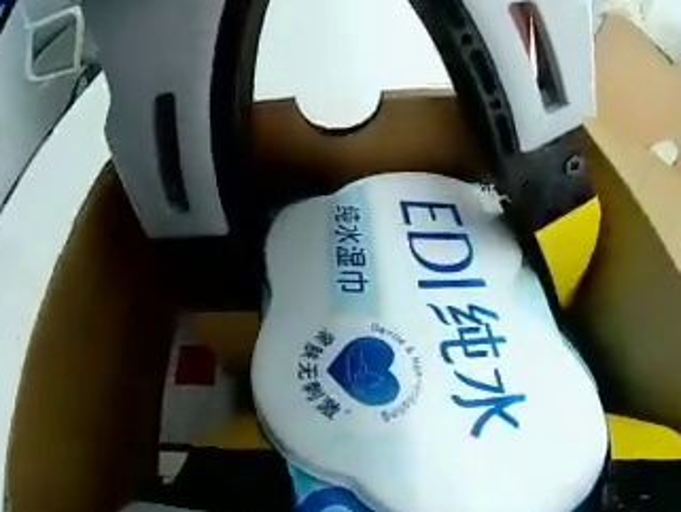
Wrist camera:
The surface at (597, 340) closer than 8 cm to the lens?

no

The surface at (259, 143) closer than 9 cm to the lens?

no

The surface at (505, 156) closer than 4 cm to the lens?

no

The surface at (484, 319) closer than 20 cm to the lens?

yes

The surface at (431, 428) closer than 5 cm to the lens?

no

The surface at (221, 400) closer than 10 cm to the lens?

no

